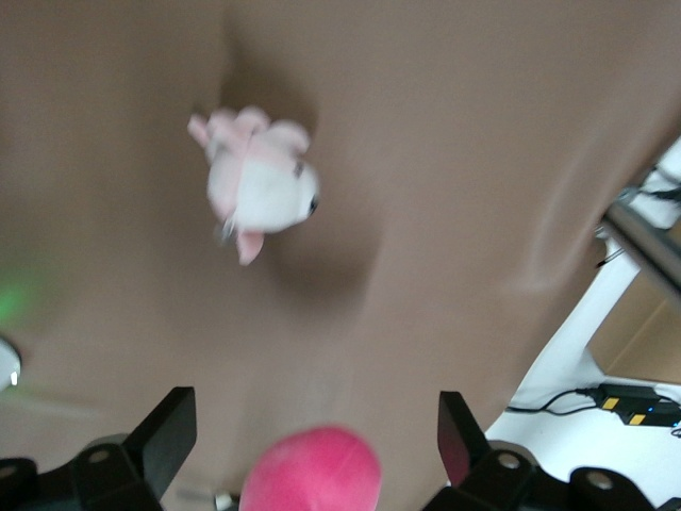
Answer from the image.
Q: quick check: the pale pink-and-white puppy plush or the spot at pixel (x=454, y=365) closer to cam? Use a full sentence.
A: In the comparison between the pale pink-and-white puppy plush and the spot at pixel (x=454, y=365), the closer to the camera is the pale pink-and-white puppy plush.
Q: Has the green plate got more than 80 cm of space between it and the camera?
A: I'd need a view that shows the green plate, and this one doesn't.
